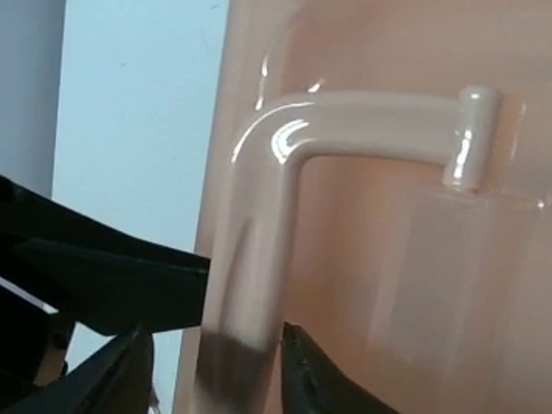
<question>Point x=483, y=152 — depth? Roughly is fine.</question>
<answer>0.12 metres</answer>
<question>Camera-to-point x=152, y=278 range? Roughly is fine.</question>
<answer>0.16 metres</answer>
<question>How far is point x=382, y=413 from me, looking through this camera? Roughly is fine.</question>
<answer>0.09 metres</answer>
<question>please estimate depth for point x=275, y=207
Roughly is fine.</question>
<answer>0.14 metres</answer>
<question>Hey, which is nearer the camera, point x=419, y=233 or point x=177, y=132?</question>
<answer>point x=419, y=233</answer>
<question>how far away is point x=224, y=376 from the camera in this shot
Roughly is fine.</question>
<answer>0.14 metres</answer>
